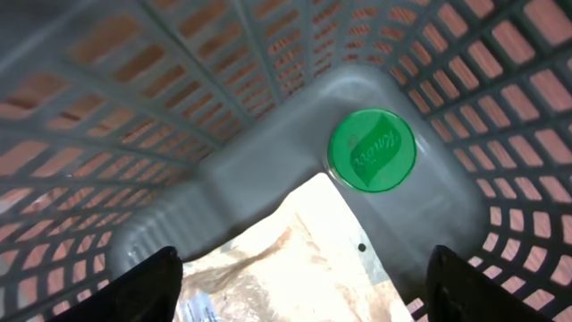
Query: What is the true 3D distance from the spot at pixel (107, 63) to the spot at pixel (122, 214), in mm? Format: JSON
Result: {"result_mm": 204}
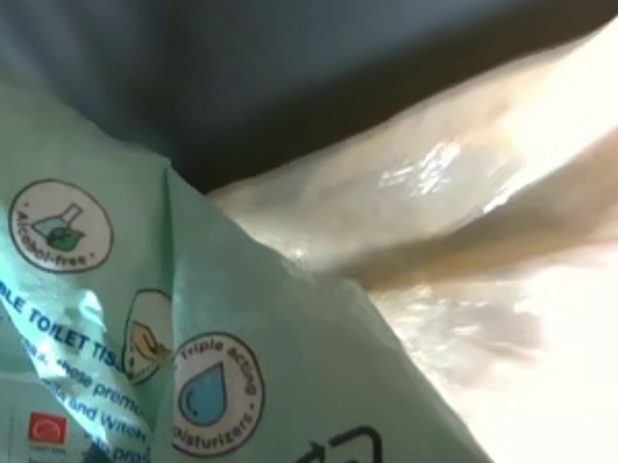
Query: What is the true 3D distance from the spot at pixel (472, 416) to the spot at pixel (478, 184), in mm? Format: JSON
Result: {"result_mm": 49}
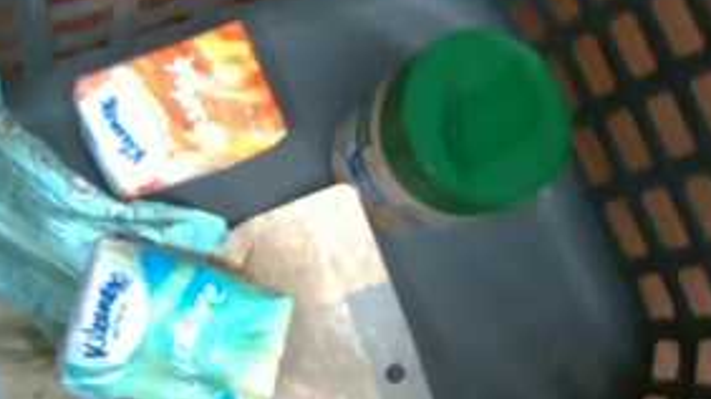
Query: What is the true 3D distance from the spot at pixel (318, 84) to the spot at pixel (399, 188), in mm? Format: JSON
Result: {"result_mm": 81}
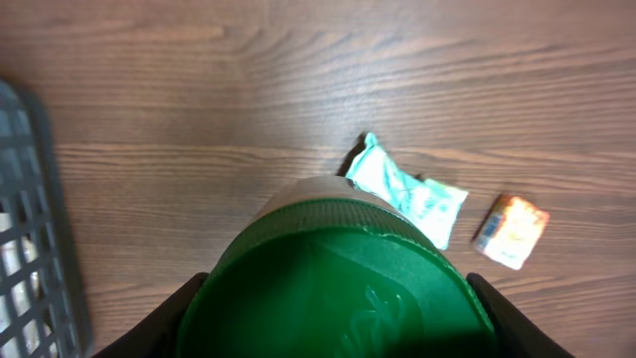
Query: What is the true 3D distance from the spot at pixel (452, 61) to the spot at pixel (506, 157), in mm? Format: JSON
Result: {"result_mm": 131}
